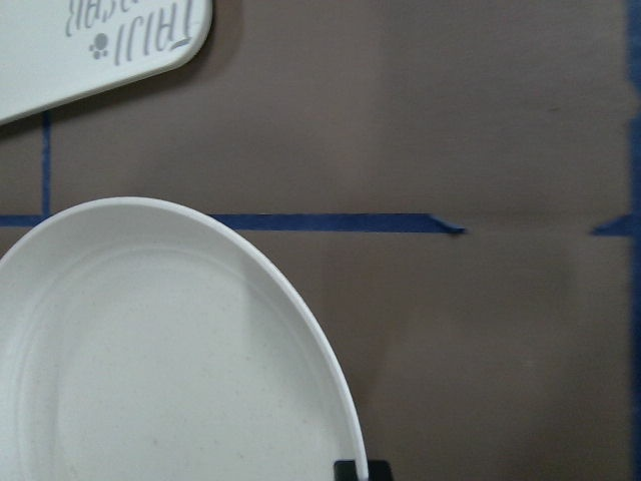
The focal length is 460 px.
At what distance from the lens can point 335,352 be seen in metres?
0.261

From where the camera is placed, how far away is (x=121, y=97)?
33.4 centimetres

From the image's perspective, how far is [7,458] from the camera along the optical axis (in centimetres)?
22.0

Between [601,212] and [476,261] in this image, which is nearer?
[601,212]

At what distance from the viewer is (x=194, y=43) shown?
0.972ft

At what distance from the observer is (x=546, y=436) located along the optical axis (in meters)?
0.215

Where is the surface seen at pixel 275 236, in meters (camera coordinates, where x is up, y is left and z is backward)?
(0.001, 0.027, -0.277)

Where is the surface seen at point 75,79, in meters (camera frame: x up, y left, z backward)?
(0.120, 0.186, -0.349)

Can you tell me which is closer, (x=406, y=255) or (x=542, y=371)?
(x=542, y=371)

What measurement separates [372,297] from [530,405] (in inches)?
3.59

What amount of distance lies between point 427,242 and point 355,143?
2.65 inches

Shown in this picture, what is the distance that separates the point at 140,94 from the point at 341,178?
0.549ft

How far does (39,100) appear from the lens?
363mm

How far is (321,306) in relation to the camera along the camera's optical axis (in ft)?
0.867

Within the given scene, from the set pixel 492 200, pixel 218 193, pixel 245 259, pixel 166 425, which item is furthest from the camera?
pixel 218 193

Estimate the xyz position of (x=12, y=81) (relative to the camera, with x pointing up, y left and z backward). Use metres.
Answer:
(0.131, 0.257, -0.383)

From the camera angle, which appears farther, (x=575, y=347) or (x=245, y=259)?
(x=575, y=347)

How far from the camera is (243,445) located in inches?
7.23

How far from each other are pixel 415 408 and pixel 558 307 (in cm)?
8.7

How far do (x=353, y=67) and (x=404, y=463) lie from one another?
21.5cm

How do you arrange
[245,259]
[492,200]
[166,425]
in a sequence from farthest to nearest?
1. [492,200]
2. [166,425]
3. [245,259]

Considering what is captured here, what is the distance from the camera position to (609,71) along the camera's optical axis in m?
0.204

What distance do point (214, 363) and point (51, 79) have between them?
29.7 cm
